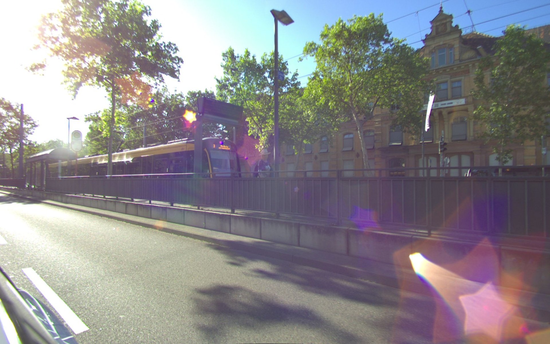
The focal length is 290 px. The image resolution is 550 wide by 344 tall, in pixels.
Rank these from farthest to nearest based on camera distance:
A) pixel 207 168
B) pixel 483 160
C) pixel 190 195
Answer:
pixel 483 160 → pixel 207 168 → pixel 190 195

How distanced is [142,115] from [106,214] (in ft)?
141

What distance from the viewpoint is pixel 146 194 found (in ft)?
32.2

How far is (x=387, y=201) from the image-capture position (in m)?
4.41

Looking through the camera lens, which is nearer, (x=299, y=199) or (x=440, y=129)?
(x=299, y=199)

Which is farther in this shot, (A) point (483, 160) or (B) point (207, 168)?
(A) point (483, 160)

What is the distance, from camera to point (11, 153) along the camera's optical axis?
3418 centimetres

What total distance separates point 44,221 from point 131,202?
3101 millimetres

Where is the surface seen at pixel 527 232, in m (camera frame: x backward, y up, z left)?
(-3.38, -0.71, -3.05)

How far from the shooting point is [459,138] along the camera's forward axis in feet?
105

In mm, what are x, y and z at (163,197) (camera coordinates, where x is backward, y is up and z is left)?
(-8967, -793, 3365)

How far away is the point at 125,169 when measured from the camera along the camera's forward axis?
20.3 m

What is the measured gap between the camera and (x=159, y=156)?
16972mm

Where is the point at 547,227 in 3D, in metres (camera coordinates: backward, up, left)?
(-3.25, -0.62, -3.15)

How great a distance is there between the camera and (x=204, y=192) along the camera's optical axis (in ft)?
24.8

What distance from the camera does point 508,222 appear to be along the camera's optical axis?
3.47 meters

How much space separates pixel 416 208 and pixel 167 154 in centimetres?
1467

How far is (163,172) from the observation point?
16.3m

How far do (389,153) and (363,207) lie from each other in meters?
35.2

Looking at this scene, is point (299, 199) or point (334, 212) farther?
point (299, 199)

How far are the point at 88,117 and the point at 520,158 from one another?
68.6 meters

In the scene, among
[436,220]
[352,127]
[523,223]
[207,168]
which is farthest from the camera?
[352,127]

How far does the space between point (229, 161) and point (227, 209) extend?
29.7 feet
